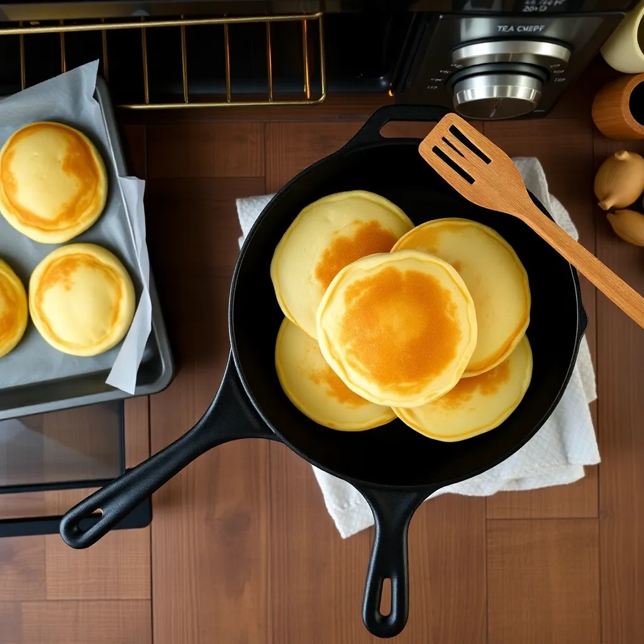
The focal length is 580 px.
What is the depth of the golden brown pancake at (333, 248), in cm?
46.3
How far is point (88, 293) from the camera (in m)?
0.57
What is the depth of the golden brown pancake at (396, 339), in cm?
41.5
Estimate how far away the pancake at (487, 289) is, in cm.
45.4
